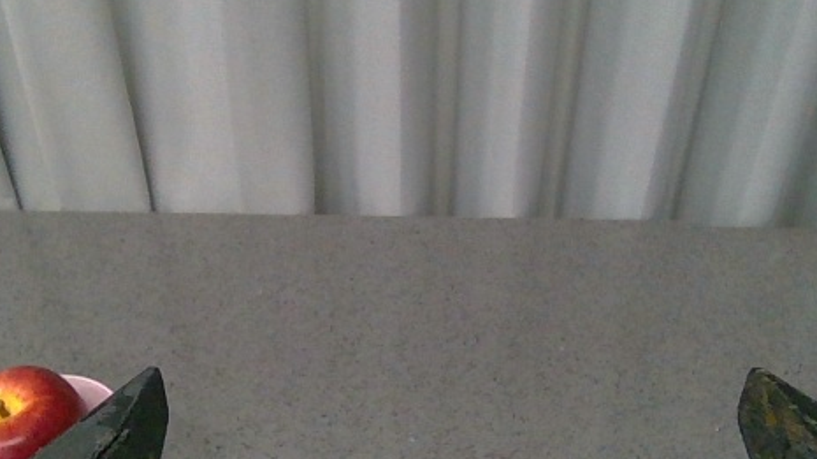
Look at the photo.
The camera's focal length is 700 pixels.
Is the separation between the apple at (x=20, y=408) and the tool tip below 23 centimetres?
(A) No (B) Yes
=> A
